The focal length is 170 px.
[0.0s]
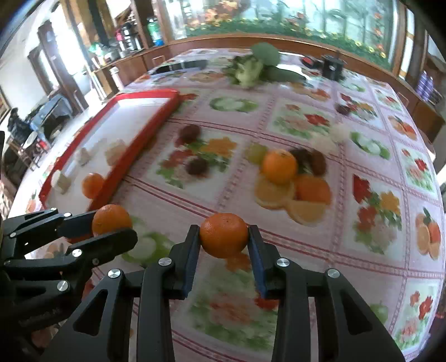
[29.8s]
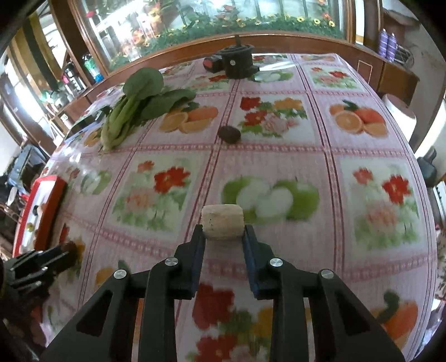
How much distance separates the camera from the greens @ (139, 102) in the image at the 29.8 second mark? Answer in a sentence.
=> Along the camera's viewing axis, the greens @ (139, 102) in the image at the 29.8 second mark is 0.26 metres out.
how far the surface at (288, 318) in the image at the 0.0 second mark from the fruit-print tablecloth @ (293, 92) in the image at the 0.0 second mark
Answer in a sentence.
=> The vector from the surface at (288, 318) in the image at the 0.0 second mark to the fruit-print tablecloth @ (293, 92) in the image at the 0.0 second mark has a length of 0.34 metres.
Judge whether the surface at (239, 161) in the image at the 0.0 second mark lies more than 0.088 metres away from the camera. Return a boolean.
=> true
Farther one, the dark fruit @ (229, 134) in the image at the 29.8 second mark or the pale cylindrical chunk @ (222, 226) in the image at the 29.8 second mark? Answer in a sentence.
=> Of the dark fruit @ (229, 134) in the image at the 29.8 second mark and the pale cylindrical chunk @ (222, 226) in the image at the 29.8 second mark, the one farther from the camera is the dark fruit.
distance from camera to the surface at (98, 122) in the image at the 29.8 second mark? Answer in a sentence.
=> The depth of the surface at (98, 122) in the image at the 29.8 second mark is 0.33 metres.
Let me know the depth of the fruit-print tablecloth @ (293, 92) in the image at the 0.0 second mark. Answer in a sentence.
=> The camera sees the fruit-print tablecloth @ (293, 92) in the image at the 0.0 second mark at a depth of 0.28 metres.
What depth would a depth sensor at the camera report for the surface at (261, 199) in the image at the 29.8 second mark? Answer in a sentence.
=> The depth of the surface at (261, 199) in the image at the 29.8 second mark is 0.14 metres.
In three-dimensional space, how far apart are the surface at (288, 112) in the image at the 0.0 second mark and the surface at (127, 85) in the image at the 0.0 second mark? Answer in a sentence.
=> The surface at (127, 85) in the image at the 0.0 second mark lies at a distance from the surface at (288, 112) in the image at the 0.0 second mark of about 0.47 metres.
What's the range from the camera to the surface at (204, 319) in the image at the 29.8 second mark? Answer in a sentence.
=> The camera sees the surface at (204, 319) in the image at the 29.8 second mark at a depth of 0.10 metres.
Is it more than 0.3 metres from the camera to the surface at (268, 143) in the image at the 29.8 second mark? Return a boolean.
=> false
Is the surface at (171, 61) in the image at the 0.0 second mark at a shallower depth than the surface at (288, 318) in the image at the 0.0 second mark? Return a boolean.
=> false
